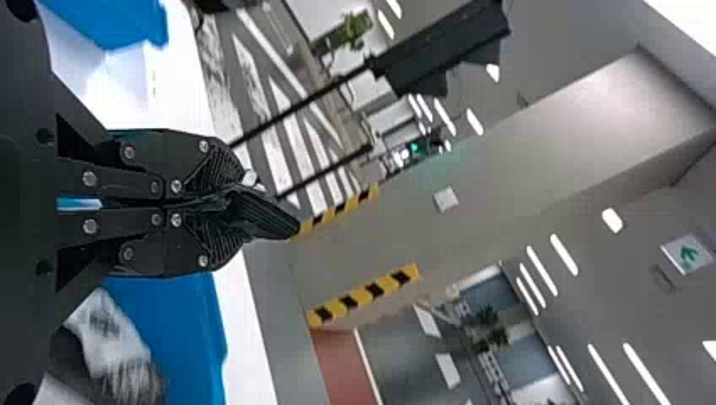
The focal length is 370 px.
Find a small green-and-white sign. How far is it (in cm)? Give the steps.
Position in the image: (684, 250)
Opposite edges: (680, 237), (695, 269)
Apparent size = sqrt((695 - 680)^2 + (269 - 237)^2) = 35 px
Real size: about 23.4 cm
Distance = focal length * real size / apparent size = 370 * 23.4 / 35 = 247.4 cm
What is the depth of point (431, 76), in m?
2.040
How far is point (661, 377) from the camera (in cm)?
466.3
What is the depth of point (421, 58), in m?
2.004
